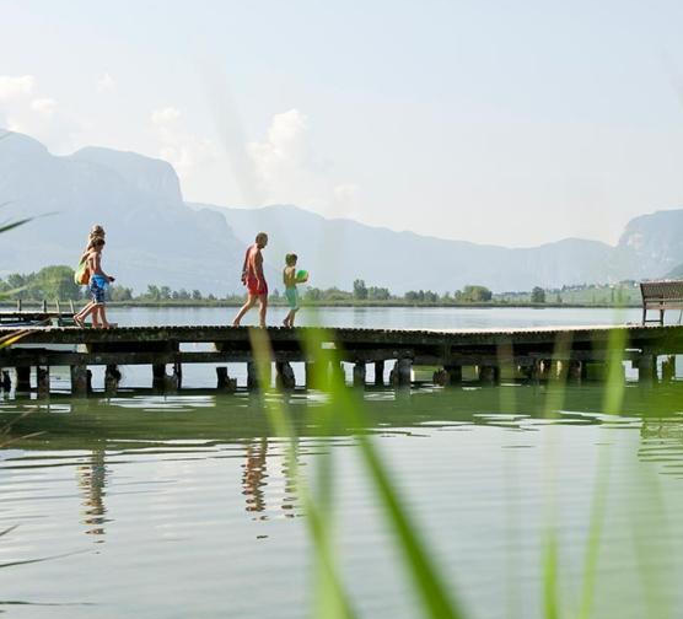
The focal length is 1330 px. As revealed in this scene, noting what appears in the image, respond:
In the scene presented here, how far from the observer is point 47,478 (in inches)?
532

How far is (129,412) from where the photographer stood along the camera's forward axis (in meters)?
22.4

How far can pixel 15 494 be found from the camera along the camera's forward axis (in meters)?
12.3

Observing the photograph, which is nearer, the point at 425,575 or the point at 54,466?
the point at 425,575

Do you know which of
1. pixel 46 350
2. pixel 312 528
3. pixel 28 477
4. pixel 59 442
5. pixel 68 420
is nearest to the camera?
pixel 312 528

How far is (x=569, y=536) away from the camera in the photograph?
9.64 metres

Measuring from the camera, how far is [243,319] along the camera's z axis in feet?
105

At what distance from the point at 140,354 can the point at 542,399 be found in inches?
308

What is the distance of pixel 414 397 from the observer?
2556 cm

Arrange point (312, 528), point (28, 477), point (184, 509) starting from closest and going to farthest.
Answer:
1. point (312, 528)
2. point (184, 509)
3. point (28, 477)

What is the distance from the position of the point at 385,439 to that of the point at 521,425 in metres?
4.08

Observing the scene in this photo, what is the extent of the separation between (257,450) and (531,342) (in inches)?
505

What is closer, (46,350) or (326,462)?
(326,462)

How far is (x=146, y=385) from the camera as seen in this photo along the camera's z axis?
31.1m

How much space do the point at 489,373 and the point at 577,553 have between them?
21.4 metres

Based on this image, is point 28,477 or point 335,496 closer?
point 335,496

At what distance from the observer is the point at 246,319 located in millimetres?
32189

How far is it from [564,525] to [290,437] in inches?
378

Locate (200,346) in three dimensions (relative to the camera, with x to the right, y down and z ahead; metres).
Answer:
(-5.92, 1.58, 55.84)

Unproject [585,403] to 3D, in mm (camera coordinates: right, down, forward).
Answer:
(4457, 1718, 24255)

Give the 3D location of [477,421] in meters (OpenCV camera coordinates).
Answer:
(2.08, 1.72, 20.29)

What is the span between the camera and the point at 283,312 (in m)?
33.7

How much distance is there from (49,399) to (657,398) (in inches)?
972
